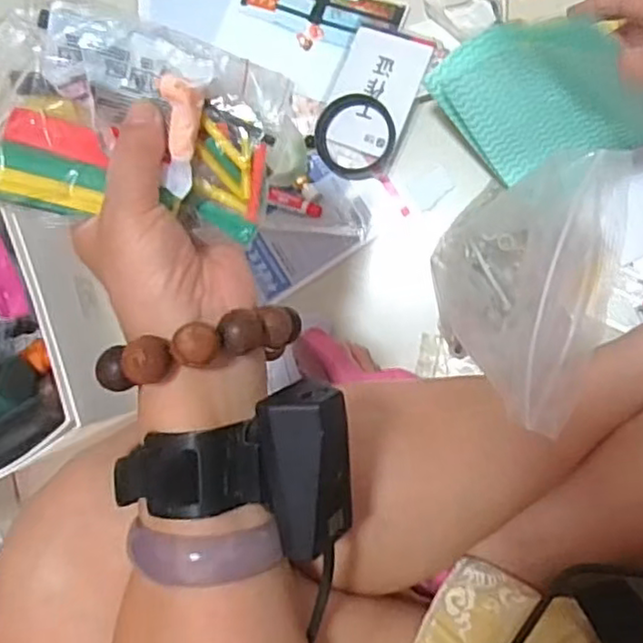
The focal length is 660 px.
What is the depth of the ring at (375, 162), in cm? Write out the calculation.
Edges: (355, 93), (355, 180)
True size ≈ 7.1 cm
Apparent size = 180 - 93 = 87 px
Distance from the camera = focal length × true size / apparent size = 660 × 7.1 / 87 = 53.9 cm
